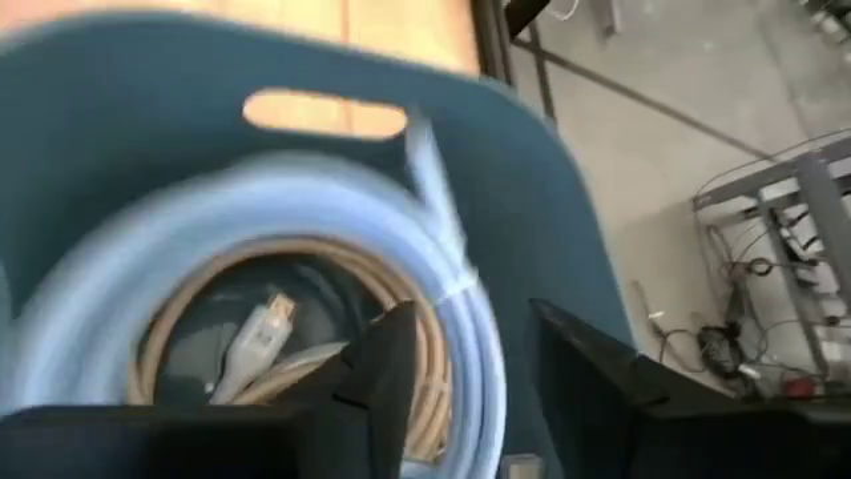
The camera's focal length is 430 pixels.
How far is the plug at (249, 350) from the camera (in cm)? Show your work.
Real size ≈ 1.7 cm
Edges: (234, 340), (270, 364)
Size in pixels = √((270 - 234)² + (364 - 340)²) = 43 px
Distance = focal length × real size / size in pixels = 430 × 1.7 / 43 = 17.0 cm
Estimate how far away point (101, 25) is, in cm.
9.6
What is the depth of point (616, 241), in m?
1.855
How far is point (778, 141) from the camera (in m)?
3.283
